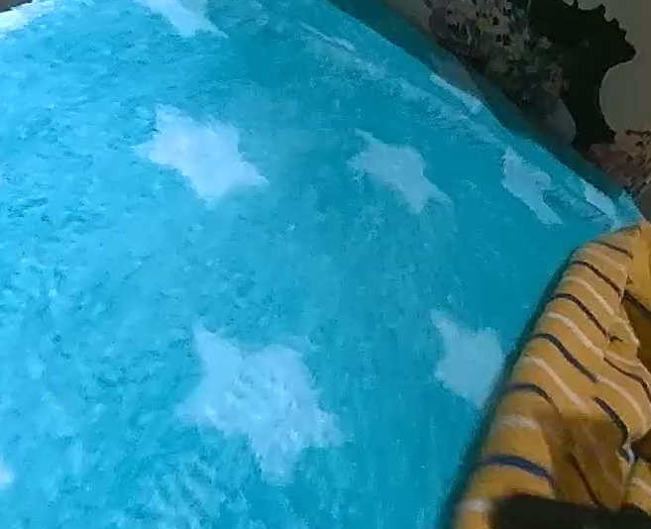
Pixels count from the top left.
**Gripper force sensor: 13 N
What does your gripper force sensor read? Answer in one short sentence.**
My gripper force sensor reads 13 N.

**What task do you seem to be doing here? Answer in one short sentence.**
I seem to be handling or tidying soft fabrics, though the exact task isn't clear from this photo.

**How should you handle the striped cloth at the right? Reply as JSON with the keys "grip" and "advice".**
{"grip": "gentle pinch on a raised fold", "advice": "Lift slowly so the soft fabric doesn't snag or drag the bedding beneath it."}

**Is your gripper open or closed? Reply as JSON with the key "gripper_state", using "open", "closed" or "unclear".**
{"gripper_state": "unclear"}

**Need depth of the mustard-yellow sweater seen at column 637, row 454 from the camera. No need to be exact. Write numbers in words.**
Twenty-nine centimetres.

